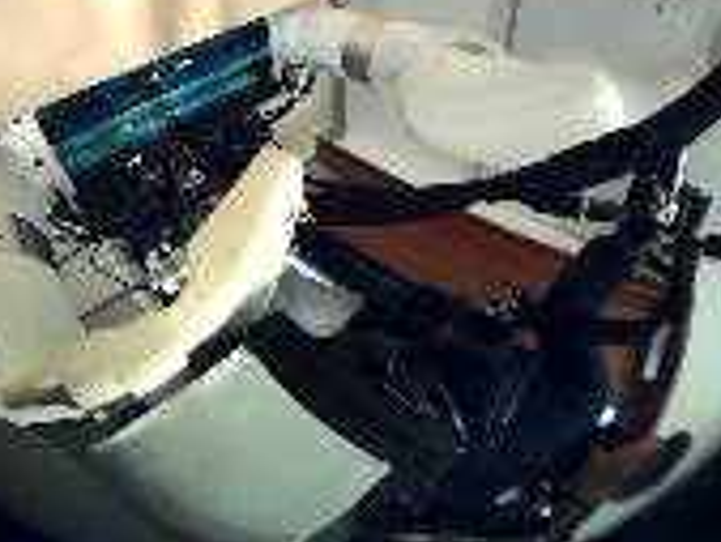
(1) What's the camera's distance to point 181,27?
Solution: around 22.6 cm
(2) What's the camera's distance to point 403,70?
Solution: around 30.6 cm
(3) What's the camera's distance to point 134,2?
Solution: around 17.4 cm
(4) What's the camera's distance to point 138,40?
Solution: around 20.7 cm
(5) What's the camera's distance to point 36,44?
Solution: around 14.8 cm
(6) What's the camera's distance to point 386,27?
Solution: around 30.7 cm
